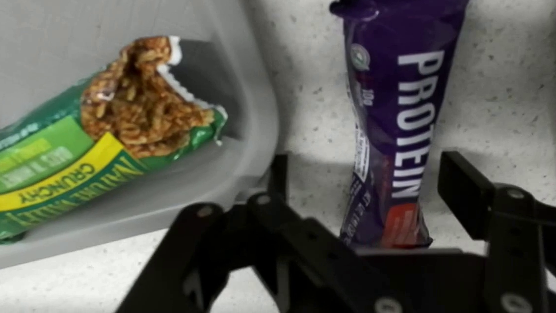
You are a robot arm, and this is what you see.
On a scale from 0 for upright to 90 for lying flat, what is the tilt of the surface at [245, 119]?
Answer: About 41 deg
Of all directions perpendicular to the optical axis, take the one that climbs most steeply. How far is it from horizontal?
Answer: About 38 deg
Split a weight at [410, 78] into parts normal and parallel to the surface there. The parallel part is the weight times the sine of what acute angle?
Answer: About 9 deg
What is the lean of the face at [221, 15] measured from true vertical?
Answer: About 88 deg
